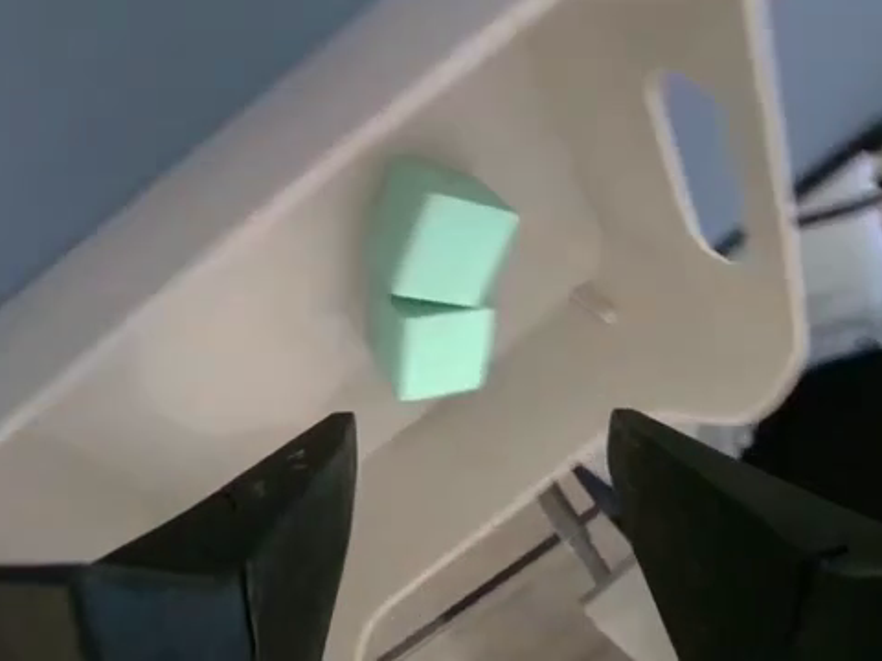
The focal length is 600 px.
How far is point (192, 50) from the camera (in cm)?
14.1
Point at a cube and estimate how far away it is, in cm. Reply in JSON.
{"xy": [443, 221], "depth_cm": 16.1}
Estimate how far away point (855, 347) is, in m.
0.47
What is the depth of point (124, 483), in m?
0.19
